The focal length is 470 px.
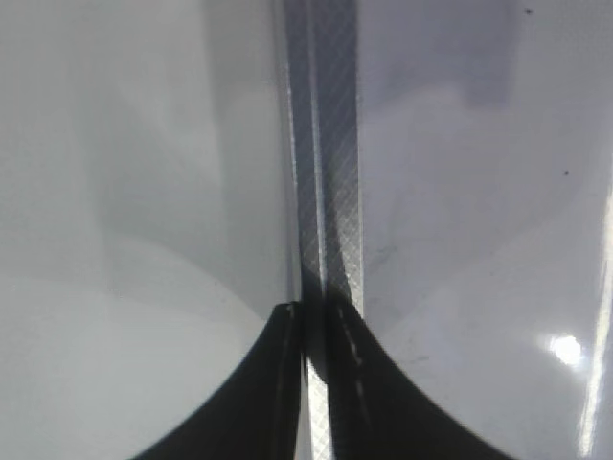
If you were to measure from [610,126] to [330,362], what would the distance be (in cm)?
9.5

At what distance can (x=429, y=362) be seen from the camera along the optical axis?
13.3 centimetres

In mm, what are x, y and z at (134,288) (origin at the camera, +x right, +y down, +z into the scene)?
(-43, 18, 117)

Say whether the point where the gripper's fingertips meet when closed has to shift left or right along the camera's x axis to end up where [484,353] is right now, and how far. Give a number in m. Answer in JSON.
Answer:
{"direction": "right", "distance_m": 0.048}

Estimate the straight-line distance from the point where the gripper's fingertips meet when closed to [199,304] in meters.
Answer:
0.031

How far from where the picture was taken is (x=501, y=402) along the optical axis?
0.142 metres

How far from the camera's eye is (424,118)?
0.378 ft

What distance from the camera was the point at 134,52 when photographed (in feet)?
0.333

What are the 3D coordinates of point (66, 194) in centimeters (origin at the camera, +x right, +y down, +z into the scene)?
(-5.4, -0.5, 10.8)

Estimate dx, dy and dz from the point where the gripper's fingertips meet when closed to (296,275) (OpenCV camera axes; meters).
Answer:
(-0.005, -0.016, 0.002)

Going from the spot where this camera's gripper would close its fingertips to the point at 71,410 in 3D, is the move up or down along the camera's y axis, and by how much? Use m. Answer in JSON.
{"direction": "down", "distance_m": 0.019}

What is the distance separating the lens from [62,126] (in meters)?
0.103

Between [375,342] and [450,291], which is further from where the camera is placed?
[450,291]

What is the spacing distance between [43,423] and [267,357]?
7.5 centimetres

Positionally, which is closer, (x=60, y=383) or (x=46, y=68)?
(x=46, y=68)

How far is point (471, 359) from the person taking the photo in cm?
13.5

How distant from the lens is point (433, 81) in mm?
113

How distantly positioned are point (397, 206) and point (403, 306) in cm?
2.7

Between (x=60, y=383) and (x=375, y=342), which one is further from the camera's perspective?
(x=60, y=383)

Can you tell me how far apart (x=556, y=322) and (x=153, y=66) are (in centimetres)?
12.7

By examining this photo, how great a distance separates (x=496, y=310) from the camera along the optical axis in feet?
0.431

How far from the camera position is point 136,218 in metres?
0.112

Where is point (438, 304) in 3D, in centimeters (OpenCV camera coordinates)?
(3.6, 2.4, 12.8)
